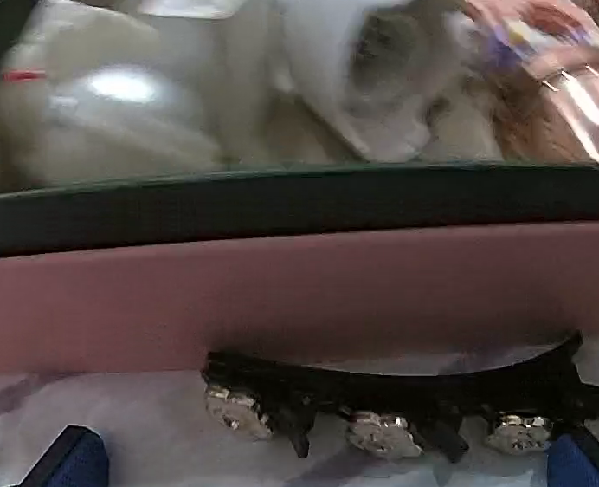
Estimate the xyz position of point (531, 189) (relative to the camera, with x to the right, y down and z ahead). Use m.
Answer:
(0.037, -0.009, 0.079)

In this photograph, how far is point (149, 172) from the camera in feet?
0.369

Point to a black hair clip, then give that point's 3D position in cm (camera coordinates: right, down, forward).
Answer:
(397, 392), at (2.0, 3.1, 10.6)

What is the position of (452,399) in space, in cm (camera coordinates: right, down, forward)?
(3.2, 3.3, 10.5)

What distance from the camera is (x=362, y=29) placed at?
0.425 feet

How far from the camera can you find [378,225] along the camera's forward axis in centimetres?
8.4

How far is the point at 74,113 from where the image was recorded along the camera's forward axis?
0.108 m

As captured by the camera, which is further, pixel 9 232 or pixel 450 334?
pixel 450 334

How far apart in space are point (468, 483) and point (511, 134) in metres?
0.087

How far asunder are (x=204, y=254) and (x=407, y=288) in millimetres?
36

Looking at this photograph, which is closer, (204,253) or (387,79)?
(204,253)

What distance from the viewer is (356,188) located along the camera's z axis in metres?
0.079

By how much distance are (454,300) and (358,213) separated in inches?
1.20

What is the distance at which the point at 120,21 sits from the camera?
0.421 ft

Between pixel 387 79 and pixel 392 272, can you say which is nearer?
pixel 392 272

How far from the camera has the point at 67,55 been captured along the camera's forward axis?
124 millimetres

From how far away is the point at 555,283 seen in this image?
9.6cm
